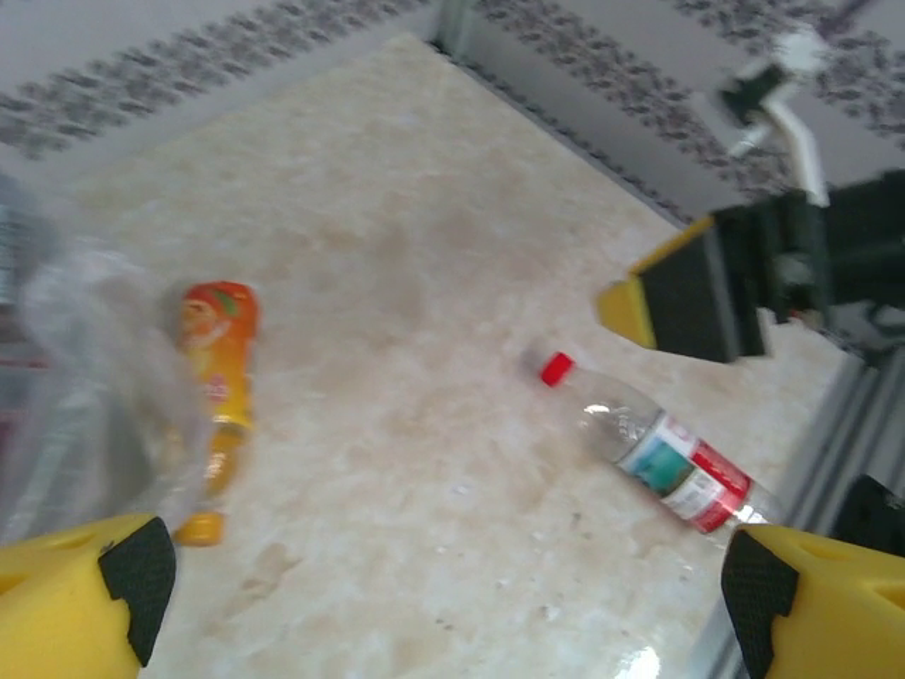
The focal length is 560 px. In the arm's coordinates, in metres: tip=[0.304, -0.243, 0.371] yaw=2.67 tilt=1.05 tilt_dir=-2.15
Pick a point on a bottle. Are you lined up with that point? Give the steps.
Bottle: pixel (627, 430)
Spot straight below the gripper: (345, 671)
Error right in the image: about 0.215 m
Error up in the image: about 0.178 m
Image right, in the arm's axes = (cos(yaw), sin(yaw)) = (cos(2.67), sin(2.67)) = (-0.891, 0.454)
Image up, in the arm's axes = (-sin(yaw), cos(yaw)) = (-0.454, -0.891)
Move = error right * image right + error up * image up = 0.215 * (-0.891, 0.454) + 0.178 * (-0.454, -0.891) = (-0.272, -0.061) m
Target = tip + move = (0.304, -0.243) + (-0.272, -0.061) = (0.032, -0.304) m
Distance to move = sqrt((-0.272)^2 + (-0.061)^2) = 0.279 m
Lined up (within 0.02 m)? 0.279 >= 0.02, so no
